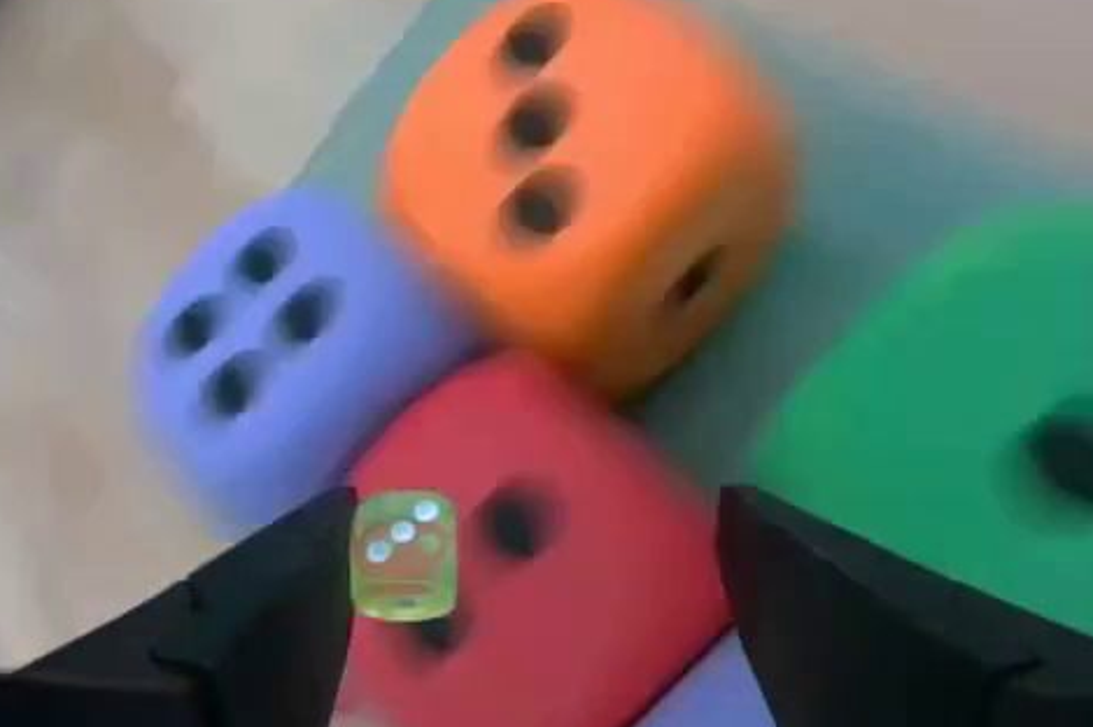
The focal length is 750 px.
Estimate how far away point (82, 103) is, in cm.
41.9
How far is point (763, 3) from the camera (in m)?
0.25
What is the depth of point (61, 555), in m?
0.34
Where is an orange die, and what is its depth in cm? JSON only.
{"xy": [590, 178], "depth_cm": 16.6}
